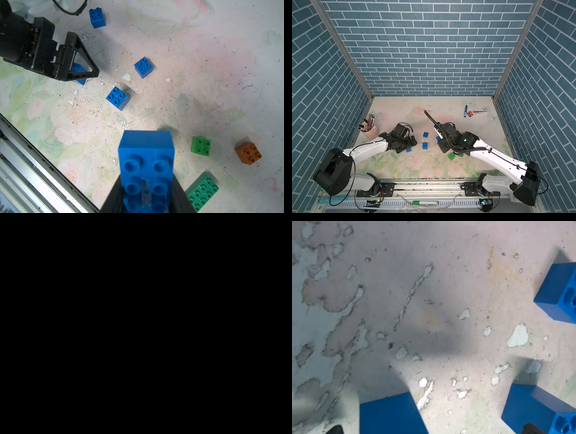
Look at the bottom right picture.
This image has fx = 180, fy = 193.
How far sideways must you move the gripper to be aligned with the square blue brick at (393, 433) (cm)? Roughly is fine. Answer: Relative to the jaws, the side-to-side position of the square blue brick at (393, 433) is 2 cm to the left.
